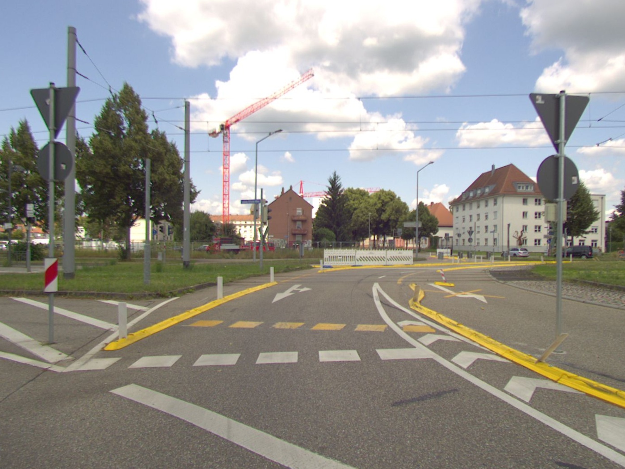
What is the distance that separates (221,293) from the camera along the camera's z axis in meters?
12.4

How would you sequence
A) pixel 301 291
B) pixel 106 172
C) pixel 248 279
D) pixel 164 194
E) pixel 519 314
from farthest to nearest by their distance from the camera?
1. pixel 164 194
2. pixel 106 172
3. pixel 248 279
4. pixel 301 291
5. pixel 519 314

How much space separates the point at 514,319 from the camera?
24.5ft

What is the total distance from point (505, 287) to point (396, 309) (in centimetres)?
567

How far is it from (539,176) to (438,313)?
3207mm

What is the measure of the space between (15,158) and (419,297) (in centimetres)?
4202

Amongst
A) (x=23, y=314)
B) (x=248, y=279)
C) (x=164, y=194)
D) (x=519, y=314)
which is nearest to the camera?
(x=519, y=314)

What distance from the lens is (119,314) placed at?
9.10 metres

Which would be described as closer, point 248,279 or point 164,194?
point 248,279

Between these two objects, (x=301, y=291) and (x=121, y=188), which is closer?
(x=301, y=291)

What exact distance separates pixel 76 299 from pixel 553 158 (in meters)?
10.9

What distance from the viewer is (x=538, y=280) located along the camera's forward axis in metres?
15.2

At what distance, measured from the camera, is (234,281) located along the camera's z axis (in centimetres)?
1728

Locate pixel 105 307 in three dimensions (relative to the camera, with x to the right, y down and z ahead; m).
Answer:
(-4.57, 1.58, 10.07)

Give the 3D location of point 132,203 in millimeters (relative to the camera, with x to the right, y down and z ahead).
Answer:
(-15528, -2591, 39527)

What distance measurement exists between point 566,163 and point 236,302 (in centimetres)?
746

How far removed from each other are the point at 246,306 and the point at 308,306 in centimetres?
135

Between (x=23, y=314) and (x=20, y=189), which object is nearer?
(x=23, y=314)

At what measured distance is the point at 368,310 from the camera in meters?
8.83

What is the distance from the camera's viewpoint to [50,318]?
29.1 ft

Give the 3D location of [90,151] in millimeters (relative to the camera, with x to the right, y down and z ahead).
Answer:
(-17279, -6282, 35780)

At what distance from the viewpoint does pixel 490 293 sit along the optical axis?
37.1ft

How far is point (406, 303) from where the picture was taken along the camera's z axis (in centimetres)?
970
